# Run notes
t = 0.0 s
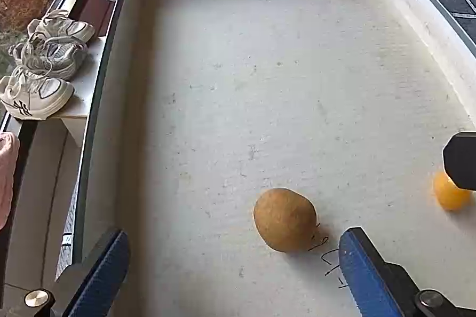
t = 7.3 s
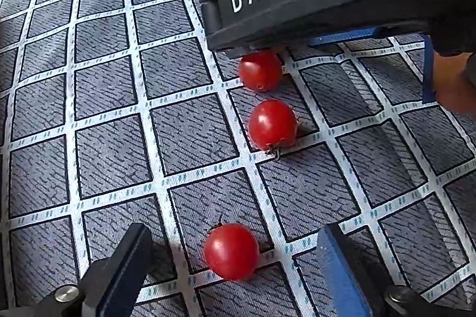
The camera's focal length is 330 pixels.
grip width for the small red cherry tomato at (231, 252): 0.8 in
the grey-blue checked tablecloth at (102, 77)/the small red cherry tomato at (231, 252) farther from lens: The grey-blue checked tablecloth
